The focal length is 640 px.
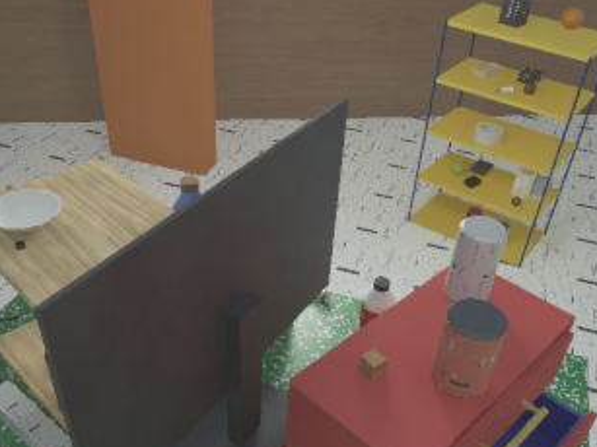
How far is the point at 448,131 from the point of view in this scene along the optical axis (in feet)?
8.608

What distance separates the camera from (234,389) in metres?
0.913

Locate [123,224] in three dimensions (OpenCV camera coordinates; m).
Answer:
(-0.262, 0.003, 0.976)

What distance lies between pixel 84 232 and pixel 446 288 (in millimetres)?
542

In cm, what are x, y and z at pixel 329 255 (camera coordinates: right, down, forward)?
(5.4, 5.6, 110.8)

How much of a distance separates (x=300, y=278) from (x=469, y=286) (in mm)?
267

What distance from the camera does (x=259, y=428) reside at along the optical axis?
3.320ft

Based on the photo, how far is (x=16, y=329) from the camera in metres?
1.162

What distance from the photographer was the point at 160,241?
0.669 meters

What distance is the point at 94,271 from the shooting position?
1.958 ft

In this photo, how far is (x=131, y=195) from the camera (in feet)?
3.429

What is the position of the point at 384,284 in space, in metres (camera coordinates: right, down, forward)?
(0.155, 0.111, 1.153)

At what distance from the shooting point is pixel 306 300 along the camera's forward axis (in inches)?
42.65

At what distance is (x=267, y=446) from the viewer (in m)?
0.984
